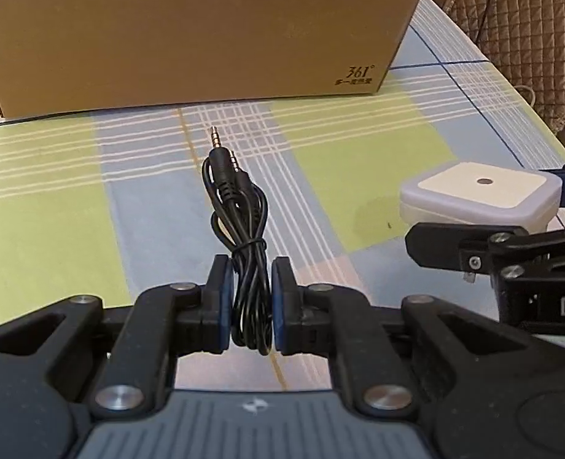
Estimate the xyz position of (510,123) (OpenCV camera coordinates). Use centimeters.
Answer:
(24.7, -10.4, 44.0)

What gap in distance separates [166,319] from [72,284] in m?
0.202

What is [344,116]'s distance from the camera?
0.390 m

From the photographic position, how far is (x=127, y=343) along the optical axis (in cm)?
7.9

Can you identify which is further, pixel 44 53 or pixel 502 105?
pixel 502 105

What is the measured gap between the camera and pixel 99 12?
253 mm

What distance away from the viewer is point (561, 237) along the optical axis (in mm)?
127

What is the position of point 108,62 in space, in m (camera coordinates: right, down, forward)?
(-0.124, -0.116, 0.294)

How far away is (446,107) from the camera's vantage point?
42.9 cm

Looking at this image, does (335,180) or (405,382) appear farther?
(335,180)

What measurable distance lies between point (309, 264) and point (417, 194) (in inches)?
5.07

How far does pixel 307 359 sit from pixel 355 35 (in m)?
0.244

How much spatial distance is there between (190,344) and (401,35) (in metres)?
0.334

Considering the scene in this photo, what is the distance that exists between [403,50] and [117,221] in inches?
13.91

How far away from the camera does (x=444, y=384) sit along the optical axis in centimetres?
7.3

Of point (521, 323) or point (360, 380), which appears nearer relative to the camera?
point (360, 380)

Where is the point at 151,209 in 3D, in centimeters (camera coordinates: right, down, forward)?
(-8.8, -1.3, 30.3)

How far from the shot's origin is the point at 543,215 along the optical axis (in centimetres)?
16.6

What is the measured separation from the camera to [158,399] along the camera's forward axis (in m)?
0.064

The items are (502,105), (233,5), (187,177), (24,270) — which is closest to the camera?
(24,270)

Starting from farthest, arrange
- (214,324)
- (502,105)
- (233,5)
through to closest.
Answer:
(502,105) → (233,5) → (214,324)

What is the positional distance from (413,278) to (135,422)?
0.281m

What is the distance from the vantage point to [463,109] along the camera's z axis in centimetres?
43.4
